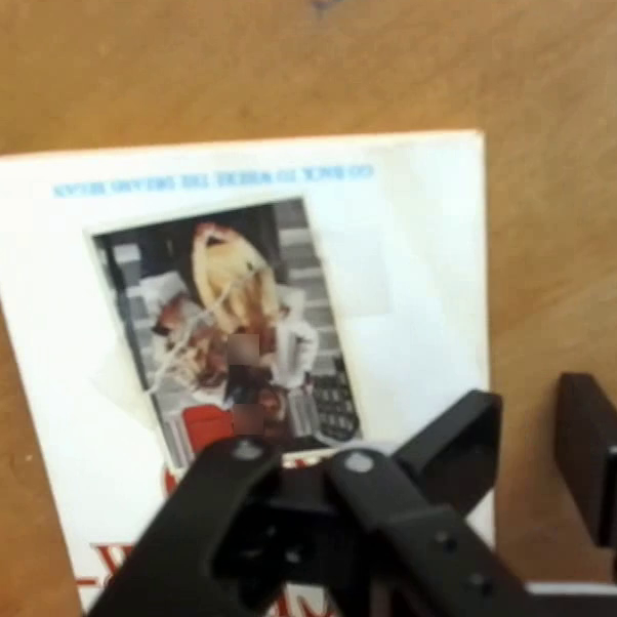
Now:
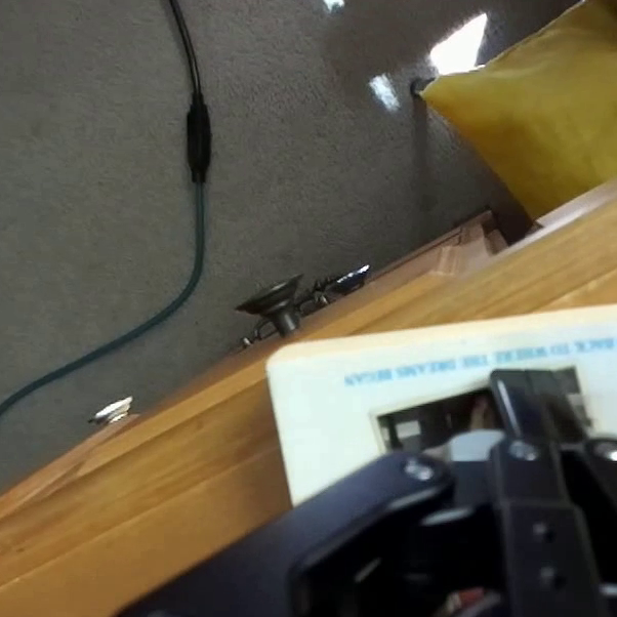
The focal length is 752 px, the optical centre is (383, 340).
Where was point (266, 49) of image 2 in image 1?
out of view
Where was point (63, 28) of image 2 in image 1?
out of view
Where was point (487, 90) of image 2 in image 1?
out of view
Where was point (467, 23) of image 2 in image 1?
out of view
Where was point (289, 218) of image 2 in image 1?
hidden
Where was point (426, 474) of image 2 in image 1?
on the gripper
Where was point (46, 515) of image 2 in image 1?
out of view
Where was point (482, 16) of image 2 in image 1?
out of view
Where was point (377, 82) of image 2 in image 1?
out of view
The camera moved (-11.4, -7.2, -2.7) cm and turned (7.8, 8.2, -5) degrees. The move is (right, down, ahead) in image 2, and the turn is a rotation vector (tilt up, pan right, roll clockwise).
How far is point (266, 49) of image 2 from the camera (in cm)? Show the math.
Same point in image 1: out of view, so can't triangulate
Depth by eye ≈ 90.1 cm
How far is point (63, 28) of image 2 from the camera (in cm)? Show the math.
Same point in image 1: out of view, so can't triangulate
Depth by eye ≈ 93.1 cm
